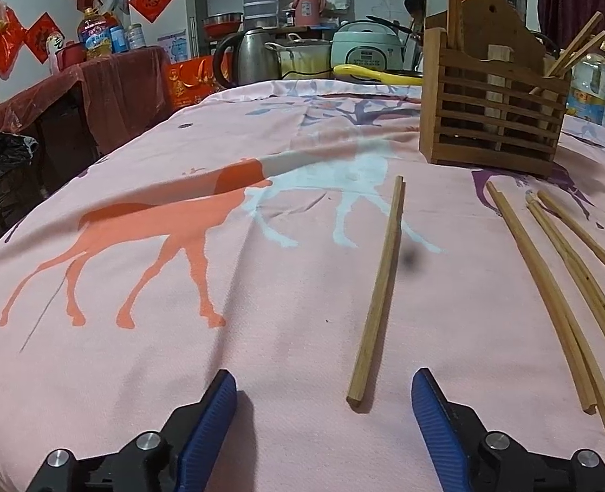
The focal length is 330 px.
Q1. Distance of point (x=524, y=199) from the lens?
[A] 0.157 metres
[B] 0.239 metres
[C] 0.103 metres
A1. [B] 0.239 metres

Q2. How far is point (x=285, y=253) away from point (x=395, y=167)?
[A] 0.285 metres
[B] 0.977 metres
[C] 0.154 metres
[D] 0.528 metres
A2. [C] 0.154 metres

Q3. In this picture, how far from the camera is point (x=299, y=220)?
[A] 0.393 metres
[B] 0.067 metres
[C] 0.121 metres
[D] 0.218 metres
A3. [D] 0.218 metres

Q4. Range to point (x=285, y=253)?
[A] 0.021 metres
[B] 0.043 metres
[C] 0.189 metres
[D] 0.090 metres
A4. [C] 0.189 metres

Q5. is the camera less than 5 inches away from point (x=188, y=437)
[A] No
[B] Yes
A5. [B] Yes

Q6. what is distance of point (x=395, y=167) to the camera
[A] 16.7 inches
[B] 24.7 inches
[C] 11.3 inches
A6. [C] 11.3 inches

